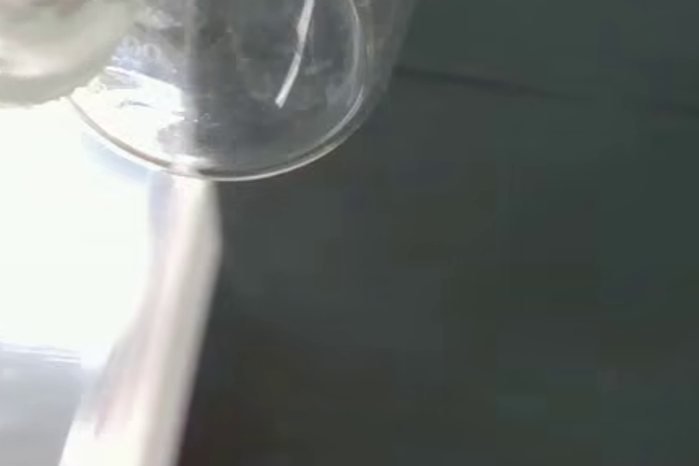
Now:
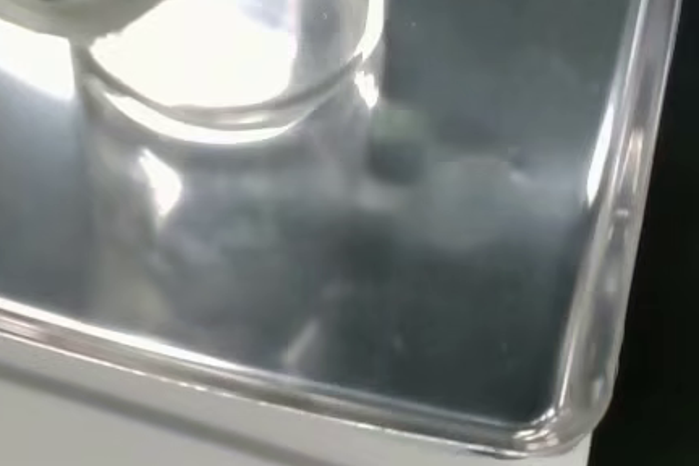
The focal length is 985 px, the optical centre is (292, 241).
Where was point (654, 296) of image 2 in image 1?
[219, 428]
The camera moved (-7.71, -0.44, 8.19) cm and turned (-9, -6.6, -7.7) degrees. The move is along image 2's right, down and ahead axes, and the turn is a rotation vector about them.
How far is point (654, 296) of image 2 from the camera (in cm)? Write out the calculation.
Same point in image 1: (219, 428)
Lens distortion: small
Corrected for the turn = (219, 428) rotated by (9, 6.6, 7.7) degrees = (319, 267)
Disparity in x = 319 - 654 = -335 px
Pixels from centre = 319 - 292 = 27 px
Depth = (focal length · move right - pixels from centre · move ahead) / disparity = (985 · (-7.71) - 27 · 8.19) / (-335) = (-7594.35 - 221.13) / (-335) = -7815.48 / (-335) = 23.3 cm
